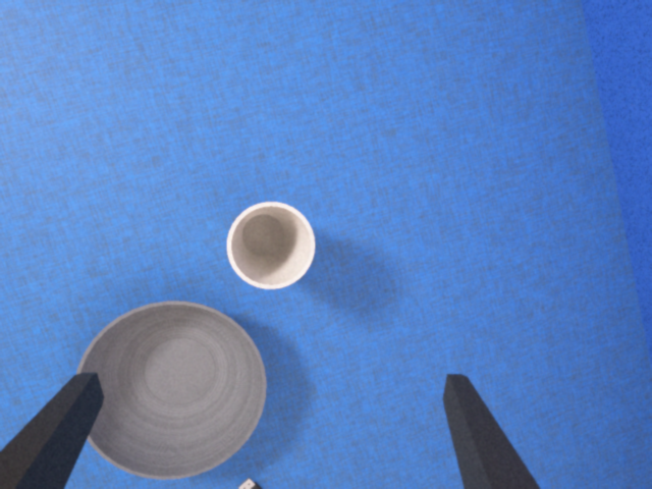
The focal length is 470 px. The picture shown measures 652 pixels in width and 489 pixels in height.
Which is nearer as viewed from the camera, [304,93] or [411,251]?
[304,93]

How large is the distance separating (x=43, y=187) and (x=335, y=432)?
0.370m

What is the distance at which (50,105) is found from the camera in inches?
16.40

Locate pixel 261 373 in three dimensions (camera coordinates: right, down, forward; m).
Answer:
(-0.058, 0.116, 0.424)

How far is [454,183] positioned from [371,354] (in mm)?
199

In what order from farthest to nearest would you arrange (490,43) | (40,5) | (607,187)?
(607,187)
(490,43)
(40,5)

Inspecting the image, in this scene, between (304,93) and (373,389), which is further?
(373,389)

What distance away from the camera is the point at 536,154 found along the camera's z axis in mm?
511

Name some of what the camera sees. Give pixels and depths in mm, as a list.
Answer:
- cup [270,245]: 462 mm
- bowl [174,389]: 458 mm

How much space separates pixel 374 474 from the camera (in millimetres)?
512

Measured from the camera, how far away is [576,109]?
1.687 feet

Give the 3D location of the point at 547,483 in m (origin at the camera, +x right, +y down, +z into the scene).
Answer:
(0.260, 0.281, 0.555)

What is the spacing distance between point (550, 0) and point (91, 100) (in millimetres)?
469

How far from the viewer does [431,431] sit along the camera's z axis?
1.705 feet

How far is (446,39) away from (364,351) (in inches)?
13.05

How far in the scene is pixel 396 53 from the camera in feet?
1.544

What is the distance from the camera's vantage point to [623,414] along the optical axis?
0.566 meters

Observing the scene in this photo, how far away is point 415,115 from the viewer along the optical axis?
48.1 centimetres
